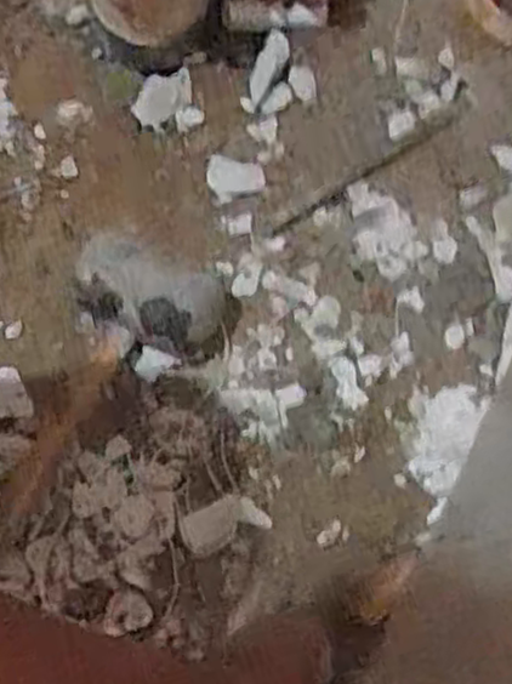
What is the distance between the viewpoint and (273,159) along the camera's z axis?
765mm

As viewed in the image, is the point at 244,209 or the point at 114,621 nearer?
the point at 114,621

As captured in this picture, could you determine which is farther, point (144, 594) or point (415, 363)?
point (415, 363)

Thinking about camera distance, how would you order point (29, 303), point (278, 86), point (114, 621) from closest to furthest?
point (114, 621) → point (29, 303) → point (278, 86)

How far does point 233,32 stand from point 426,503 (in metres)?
0.43

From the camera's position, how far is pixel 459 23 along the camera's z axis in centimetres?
80.4

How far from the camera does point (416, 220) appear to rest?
74.3 centimetres

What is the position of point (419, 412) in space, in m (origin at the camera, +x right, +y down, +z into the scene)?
(0.126, 0.056, 0.694)

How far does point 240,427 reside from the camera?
657 mm

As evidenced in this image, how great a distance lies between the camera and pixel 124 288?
0.63 m

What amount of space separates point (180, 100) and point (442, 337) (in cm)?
29.6

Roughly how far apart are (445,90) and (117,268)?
34.0 cm

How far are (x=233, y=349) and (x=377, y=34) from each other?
30.8 centimetres

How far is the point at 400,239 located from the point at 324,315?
9.0 centimetres

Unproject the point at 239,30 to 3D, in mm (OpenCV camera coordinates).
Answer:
(-15, -260, 782)

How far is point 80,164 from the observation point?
74.5cm

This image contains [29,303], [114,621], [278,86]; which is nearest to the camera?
[114,621]

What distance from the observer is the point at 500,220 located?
73.5 centimetres

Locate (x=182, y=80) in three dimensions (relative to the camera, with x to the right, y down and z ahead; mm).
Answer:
(-63, -219, 775)

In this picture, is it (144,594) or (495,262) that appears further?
(495,262)

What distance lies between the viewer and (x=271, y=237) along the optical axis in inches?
28.60

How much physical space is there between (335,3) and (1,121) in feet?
0.96

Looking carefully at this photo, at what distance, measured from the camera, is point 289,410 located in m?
0.67
